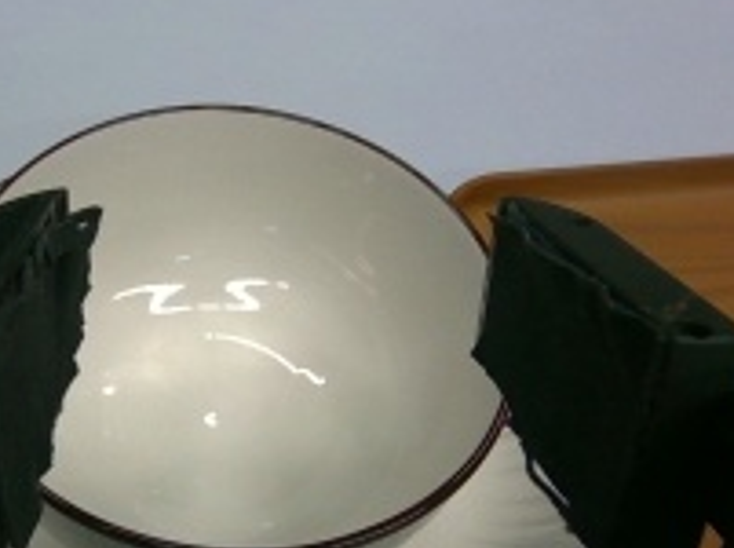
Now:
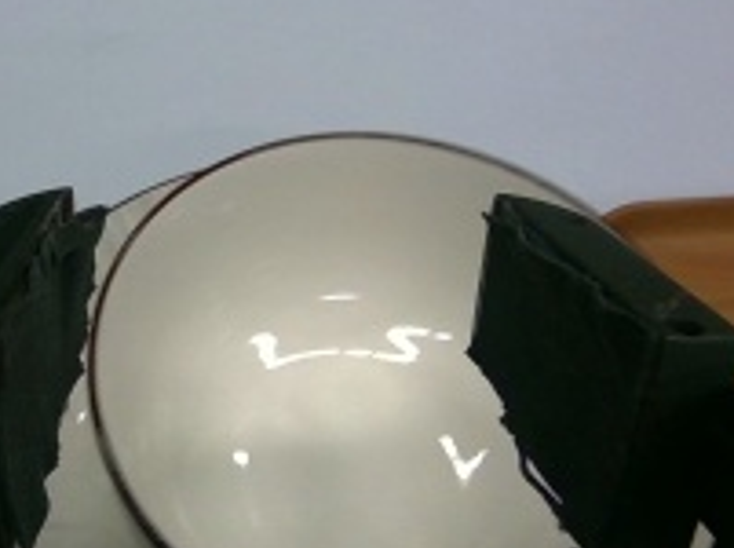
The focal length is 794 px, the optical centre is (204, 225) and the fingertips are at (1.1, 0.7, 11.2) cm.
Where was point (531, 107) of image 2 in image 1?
[409, 89]
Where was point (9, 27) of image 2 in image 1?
out of view
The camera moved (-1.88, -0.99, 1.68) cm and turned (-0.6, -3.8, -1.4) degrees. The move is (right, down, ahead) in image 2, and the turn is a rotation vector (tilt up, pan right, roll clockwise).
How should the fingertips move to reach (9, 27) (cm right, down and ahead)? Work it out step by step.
Match in image 1: out of view, so can't triangulate
Estimated depth ≈ 31.8 cm
Right of the camera = (x - centre x) · depth / focal length = (9 - 204) · 31.8 / 794 = -7.8 cm
Down from the camera = (y - centre y) · depth / focal length = (27 - 225) · 31.8 / 794 = -7.9 cm
Offset = (right, down, depth) - fingertips = (-7.8, -7.9, 31.8) - (1.1, 0.7, 11.2) = (-8.9, -8.6, 20.6) cm
Is that point where the fingertips would close? no
